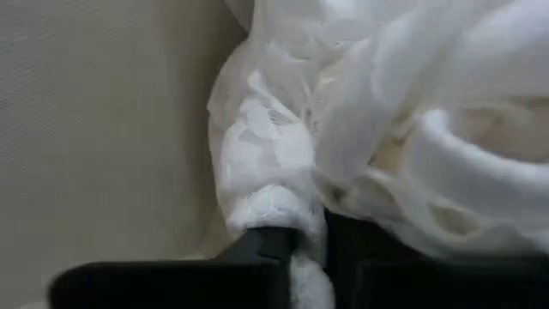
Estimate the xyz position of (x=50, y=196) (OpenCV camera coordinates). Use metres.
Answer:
(-0.119, 0.022, 0.145)

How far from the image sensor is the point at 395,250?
6.2 centimetres

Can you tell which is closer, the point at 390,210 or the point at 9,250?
the point at 390,210

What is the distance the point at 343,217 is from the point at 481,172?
3.5 centimetres

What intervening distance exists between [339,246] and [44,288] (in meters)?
0.184

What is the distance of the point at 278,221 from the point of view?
7.6 centimetres

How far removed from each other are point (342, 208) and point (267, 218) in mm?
24

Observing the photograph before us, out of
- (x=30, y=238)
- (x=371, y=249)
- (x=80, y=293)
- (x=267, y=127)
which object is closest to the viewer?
(x=80, y=293)

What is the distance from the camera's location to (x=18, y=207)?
0.453ft

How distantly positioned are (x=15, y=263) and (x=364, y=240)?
0.183 meters

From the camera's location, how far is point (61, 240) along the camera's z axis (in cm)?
15.8

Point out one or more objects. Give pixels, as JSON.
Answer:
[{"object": "white lacy garment", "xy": [283, 154]}]

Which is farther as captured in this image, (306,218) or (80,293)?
(306,218)

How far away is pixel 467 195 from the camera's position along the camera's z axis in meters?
0.066

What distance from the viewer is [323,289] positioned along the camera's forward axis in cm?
7.6

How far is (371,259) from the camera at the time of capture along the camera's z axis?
0.057 m

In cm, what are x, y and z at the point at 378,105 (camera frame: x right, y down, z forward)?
(2.8, -1.4, 7.7)

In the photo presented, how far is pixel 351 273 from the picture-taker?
0.211 ft
